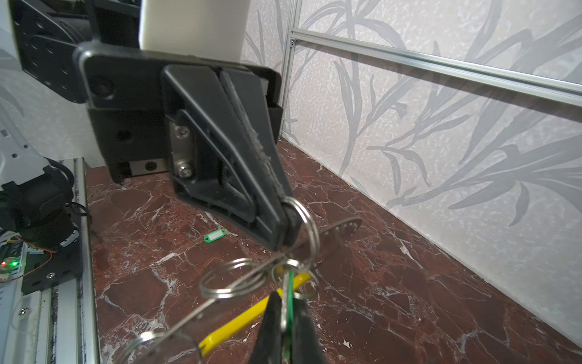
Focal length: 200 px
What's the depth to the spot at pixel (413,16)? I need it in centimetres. About 52.2 centimetres.
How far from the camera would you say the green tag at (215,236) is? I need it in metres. 0.470 metres, roughly.
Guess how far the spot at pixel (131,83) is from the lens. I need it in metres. It's roughly 0.084 metres from the lens.
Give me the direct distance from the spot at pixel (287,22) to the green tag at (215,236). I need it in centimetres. Approximately 79.1 centimetres.
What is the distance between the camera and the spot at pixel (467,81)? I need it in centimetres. The spot at pixel (467,81) sits about 47.4 centimetres away.
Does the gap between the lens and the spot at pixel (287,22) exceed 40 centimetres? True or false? True
